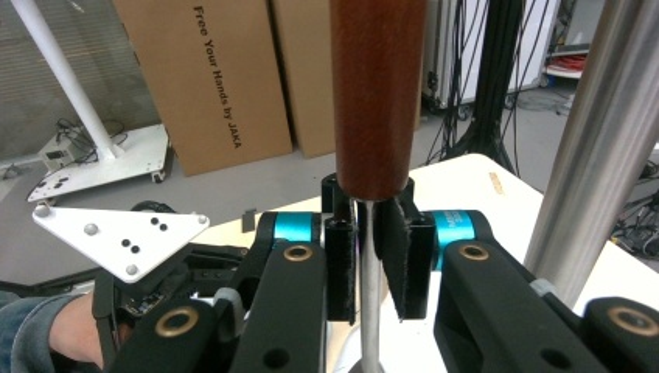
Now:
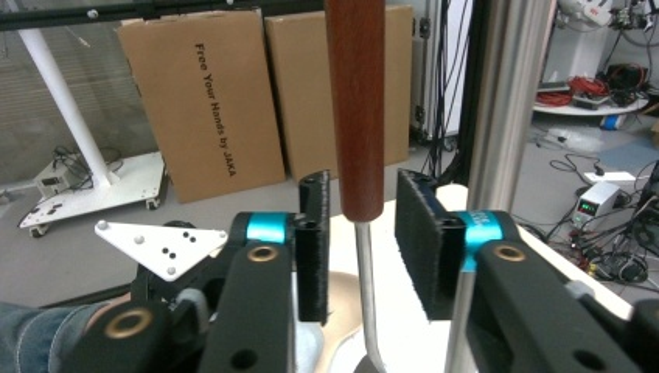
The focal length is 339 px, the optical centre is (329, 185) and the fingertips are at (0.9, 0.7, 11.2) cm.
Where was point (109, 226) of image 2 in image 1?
[53, 212]
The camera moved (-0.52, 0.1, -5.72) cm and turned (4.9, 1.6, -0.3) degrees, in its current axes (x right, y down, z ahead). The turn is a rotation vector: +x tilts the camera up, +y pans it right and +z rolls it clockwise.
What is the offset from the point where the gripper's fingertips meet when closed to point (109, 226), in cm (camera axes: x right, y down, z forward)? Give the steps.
Match in image 1: (53, 212)
Lens distortion: small
With the camera's turn undone = (53, 212) rotated by (-4.9, -1.6, 0.3) degrees = (34, 241)
Disparity in x = 34 − 109 = -75 px
Pixels from centre = 34 − 329 = -295 px
Depth = (focal length × move right − pixels from centre × move ahead) ÷ disparity = (339 × (-0.52) − (-295) × (-5.72)) ÷ (-75) = (-176.28 − 1687.4) ÷ (-75) = -1863.68 ÷ (-75) = 24.8 cm
Right of the camera = (x − centre x) × depth ÷ focal length = (109 − 329) × 24.8 ÷ 339 = -16.1 cm
Down from the camera = (y − centre y) × depth ÷ focal length = (226 − 185) × 24.8 ÷ 339 = 3.0 cm
From the fingertips = (right, down, depth) − fingertips = (-16.1, 3.0, 24.8) − (0.9, 0.7, 11.2) = (-17.0, 2.3, 13.6) cm
Between the fingers? no
